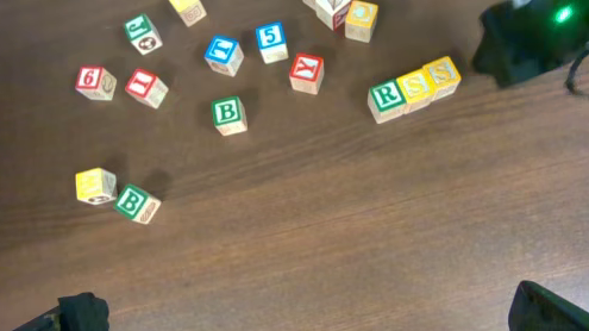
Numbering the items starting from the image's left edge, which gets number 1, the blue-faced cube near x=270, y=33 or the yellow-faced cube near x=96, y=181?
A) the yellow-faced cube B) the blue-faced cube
A
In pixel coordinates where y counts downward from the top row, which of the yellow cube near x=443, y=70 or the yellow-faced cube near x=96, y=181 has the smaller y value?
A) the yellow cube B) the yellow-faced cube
A
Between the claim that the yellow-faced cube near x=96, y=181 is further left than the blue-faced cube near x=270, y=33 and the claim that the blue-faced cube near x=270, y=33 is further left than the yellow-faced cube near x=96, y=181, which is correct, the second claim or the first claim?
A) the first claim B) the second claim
A
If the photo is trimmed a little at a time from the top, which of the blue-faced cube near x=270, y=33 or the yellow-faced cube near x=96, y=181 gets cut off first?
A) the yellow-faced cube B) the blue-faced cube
B
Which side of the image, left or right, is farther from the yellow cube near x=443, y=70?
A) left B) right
A
